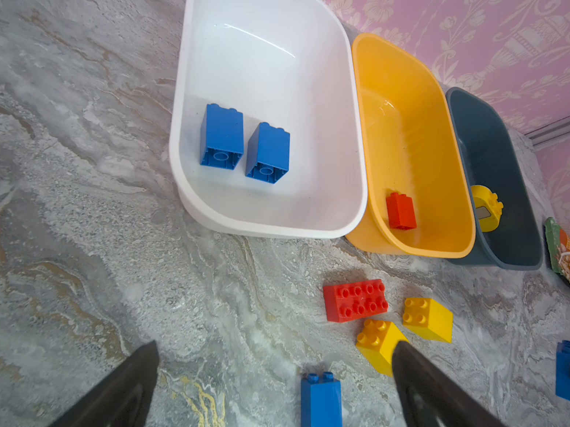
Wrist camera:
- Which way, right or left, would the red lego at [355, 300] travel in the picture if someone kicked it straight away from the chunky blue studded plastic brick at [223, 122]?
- Right.
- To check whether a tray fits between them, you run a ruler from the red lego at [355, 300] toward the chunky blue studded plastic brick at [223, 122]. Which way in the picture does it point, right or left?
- Left.
